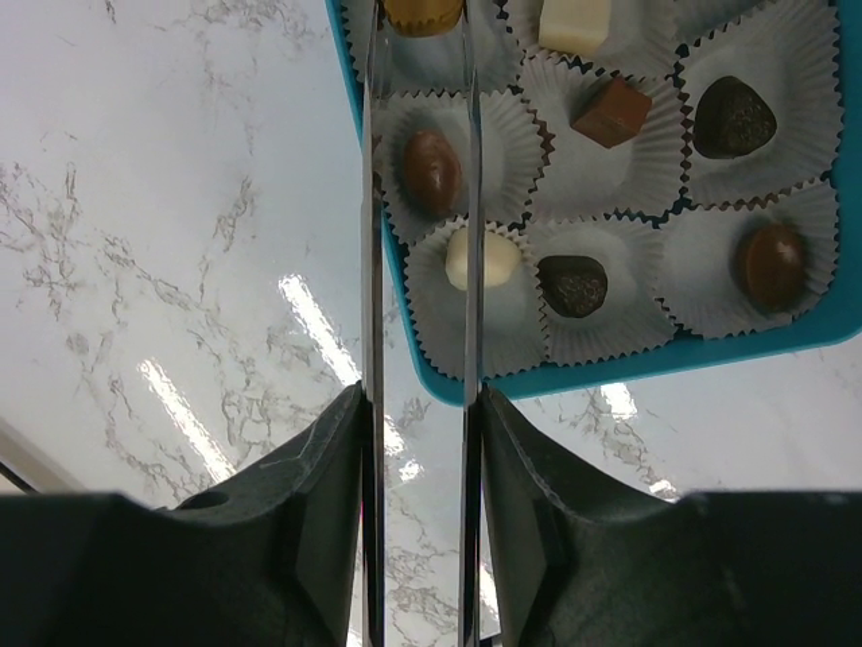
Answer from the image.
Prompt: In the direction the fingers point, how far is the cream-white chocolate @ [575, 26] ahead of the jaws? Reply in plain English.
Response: Along the tool axis, the cream-white chocolate @ [575, 26] sits beyond the tool tip by 14 centimetres.

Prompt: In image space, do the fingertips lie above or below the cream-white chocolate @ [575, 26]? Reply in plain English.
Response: The fingertips appear below the cream-white chocolate @ [575, 26] in the photo.

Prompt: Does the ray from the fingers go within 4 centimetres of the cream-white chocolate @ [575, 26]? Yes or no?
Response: no

